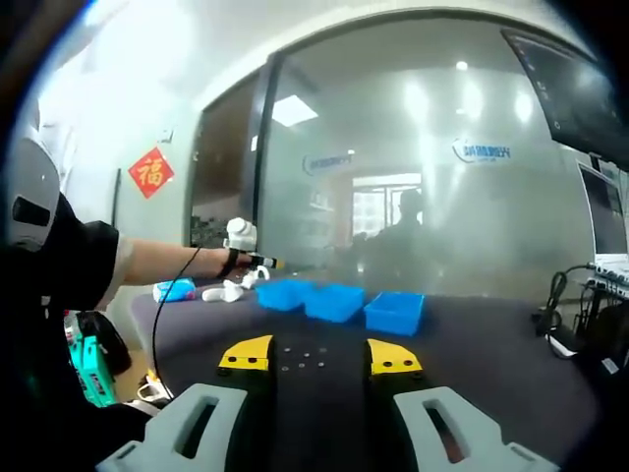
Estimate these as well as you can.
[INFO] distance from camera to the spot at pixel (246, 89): 1219 mm.
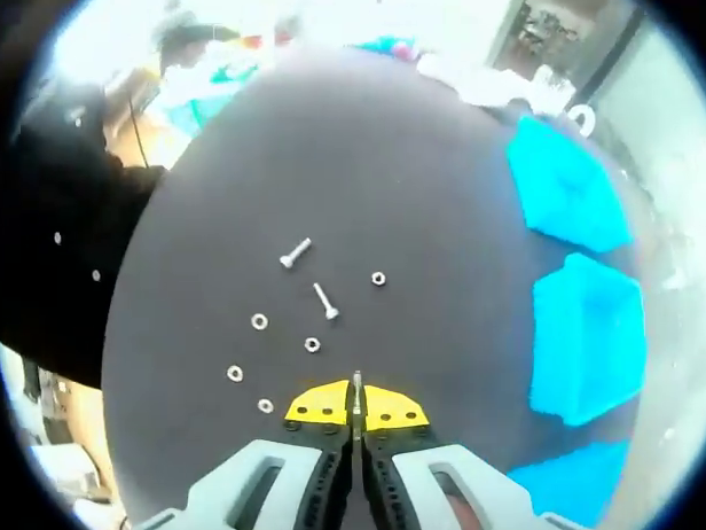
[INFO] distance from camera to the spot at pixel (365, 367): 141 mm.
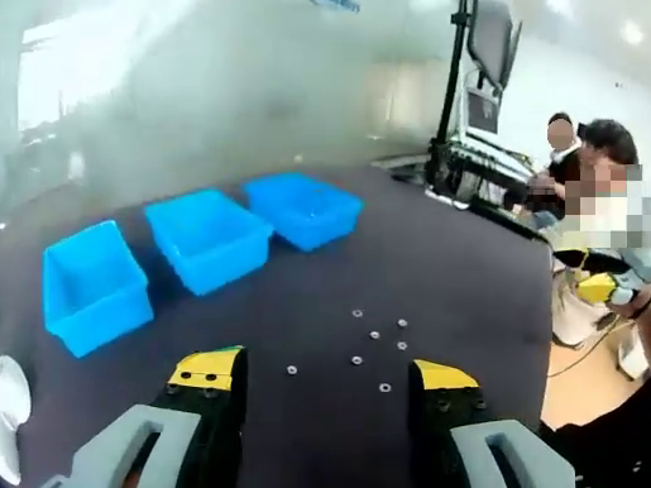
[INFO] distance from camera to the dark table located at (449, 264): 388 mm.
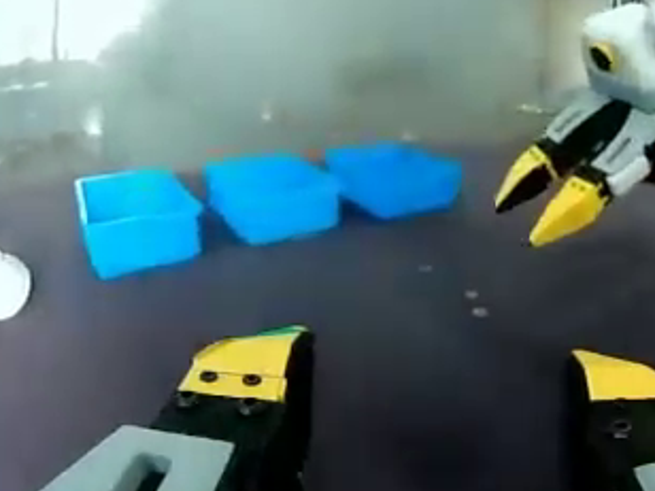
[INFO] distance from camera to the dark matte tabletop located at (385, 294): 374 mm.
